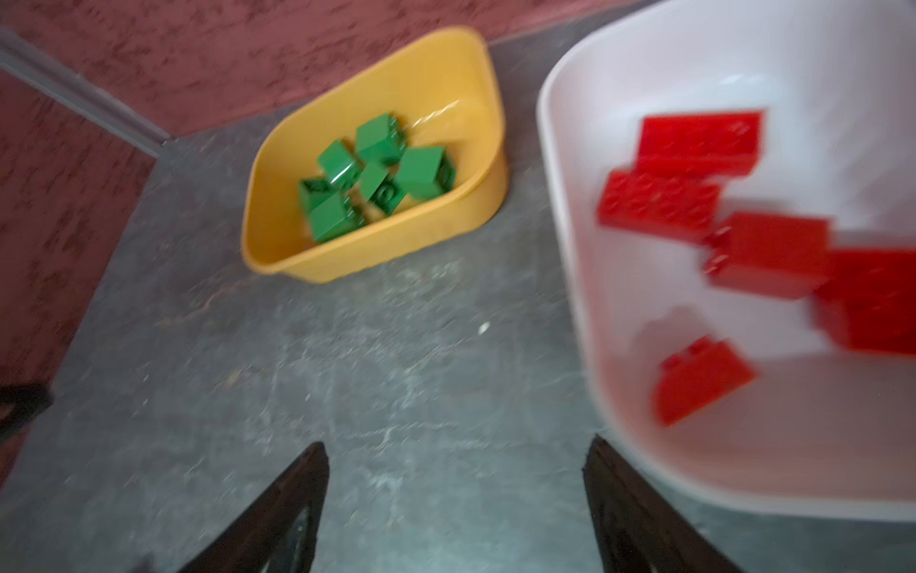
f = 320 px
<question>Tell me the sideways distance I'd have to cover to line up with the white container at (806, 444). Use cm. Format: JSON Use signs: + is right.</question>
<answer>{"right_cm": 16.9}</answer>
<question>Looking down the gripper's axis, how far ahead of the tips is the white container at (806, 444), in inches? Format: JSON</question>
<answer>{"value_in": 1.5}</answer>
